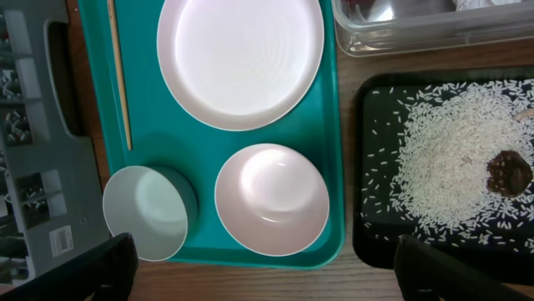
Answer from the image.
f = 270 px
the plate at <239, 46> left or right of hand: left
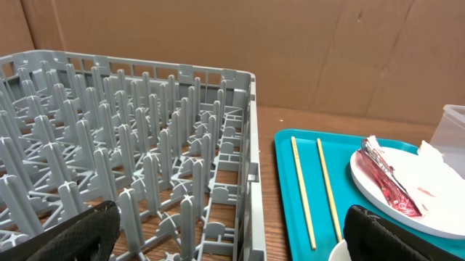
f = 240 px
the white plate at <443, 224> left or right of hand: right
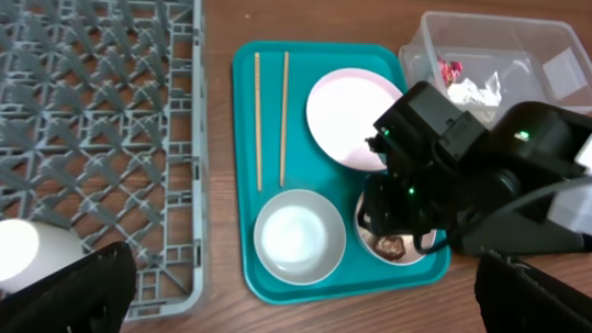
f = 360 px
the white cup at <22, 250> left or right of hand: left
